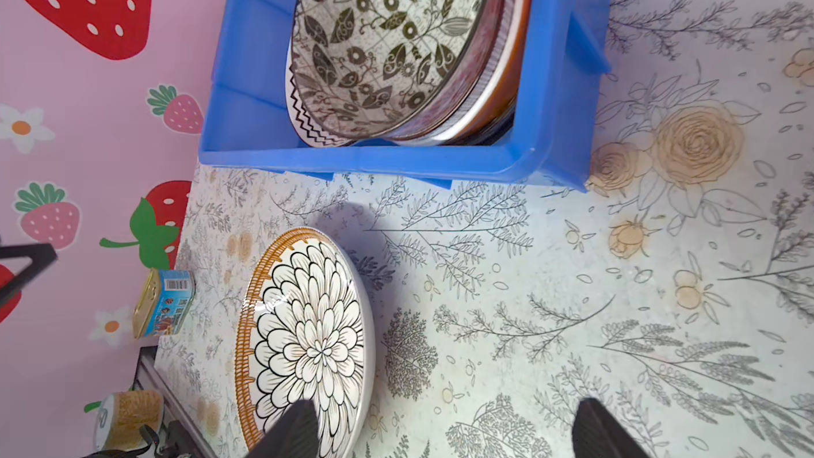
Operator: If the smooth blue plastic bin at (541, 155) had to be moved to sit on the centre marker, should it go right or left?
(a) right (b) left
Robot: b
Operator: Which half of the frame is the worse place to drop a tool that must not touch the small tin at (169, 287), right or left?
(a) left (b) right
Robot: a
